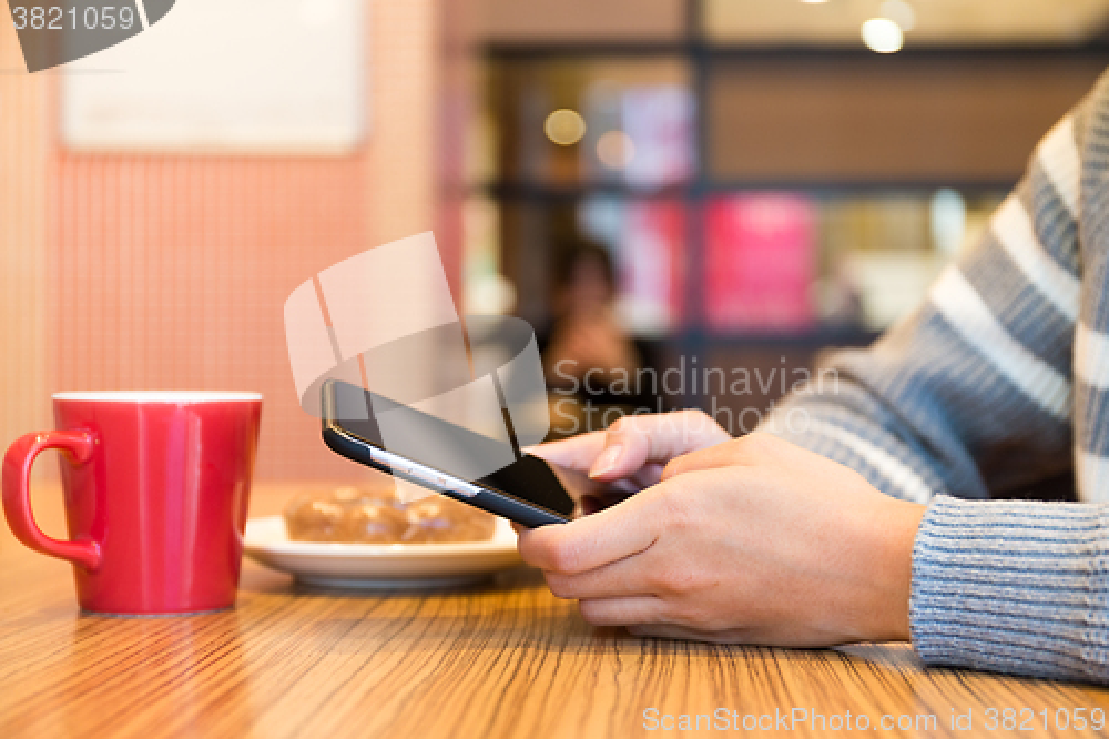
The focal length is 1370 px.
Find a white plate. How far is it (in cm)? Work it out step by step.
Location: (380, 558)
Edge pixels: (247, 553), (517, 562)
Size in pixels = sqrt((517 - 247)**2 + (562 - 553)**2) = 270 px
Physical size ~ 14.3 cm
Distance from the camera = focal length * physical size / size in pixels = 1370 * 14.3 / 270 = 72.6 cm
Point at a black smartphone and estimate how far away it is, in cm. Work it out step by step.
Location: (489, 493)
Edge pixels: (324, 413), (613, 500)
Size in pixels = sqrt((613 - 324)**2 + (500 - 413)**2) = 302 px
Physical size ~ 13.6 cm
Distance from the camera = focal length * physical size / size in pixels = 1370 * 13.6 / 302 = 61.7 cm
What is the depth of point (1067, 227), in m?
0.872
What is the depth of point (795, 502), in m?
0.627
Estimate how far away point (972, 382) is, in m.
0.884
